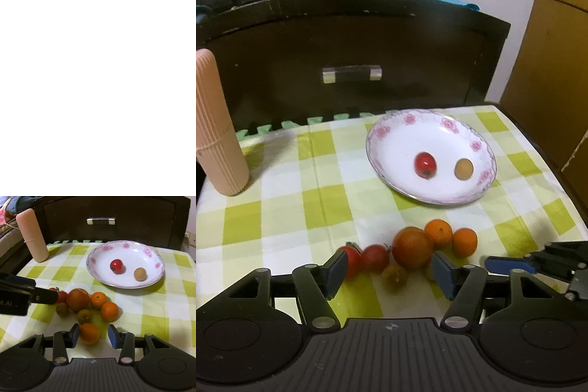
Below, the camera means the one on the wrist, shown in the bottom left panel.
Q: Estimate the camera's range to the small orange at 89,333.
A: 13.0 centimeters
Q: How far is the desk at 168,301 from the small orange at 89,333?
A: 17.5 centimeters
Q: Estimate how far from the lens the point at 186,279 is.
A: 22.8 centimeters
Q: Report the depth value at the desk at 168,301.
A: 20.1 centimeters
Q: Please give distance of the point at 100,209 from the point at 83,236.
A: 12.6 centimeters
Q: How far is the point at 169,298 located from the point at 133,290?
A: 8.5 centimeters
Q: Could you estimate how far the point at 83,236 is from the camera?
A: 37.8 centimeters
